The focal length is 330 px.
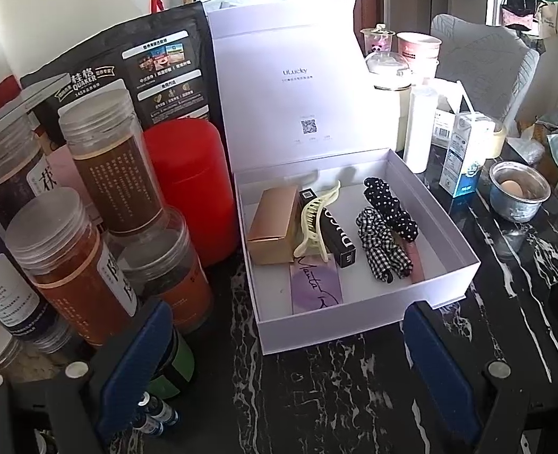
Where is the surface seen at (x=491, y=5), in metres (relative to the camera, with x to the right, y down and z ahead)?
(1.255, -1.287, 1.275)

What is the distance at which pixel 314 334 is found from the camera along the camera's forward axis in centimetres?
28.6

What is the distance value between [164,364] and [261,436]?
0.335 feet

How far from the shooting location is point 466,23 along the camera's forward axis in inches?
26.99

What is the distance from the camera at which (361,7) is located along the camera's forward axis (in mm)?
3148

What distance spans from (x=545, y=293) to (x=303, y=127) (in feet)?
1.265

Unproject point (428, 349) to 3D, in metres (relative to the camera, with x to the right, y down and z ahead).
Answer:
(0.047, 0.039, 0.091)

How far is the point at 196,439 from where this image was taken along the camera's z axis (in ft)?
0.774

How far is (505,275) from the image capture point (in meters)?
0.322

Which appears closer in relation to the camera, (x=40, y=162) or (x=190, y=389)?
(x=40, y=162)

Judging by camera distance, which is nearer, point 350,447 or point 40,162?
point 40,162

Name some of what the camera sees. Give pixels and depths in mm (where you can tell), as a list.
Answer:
- purple card (316, 286): 325 mm
- white box (439, 302)
- black tube (336, 237): 358 mm
- gold box (273, 224): 351 mm
- red canister (188, 182): 297 mm

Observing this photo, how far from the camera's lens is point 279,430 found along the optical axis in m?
0.241

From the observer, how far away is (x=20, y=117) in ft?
0.526

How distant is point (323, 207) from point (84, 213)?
279 mm

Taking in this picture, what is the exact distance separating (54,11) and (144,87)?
20.7cm

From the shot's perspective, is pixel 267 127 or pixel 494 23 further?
pixel 494 23

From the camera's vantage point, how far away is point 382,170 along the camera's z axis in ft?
1.487
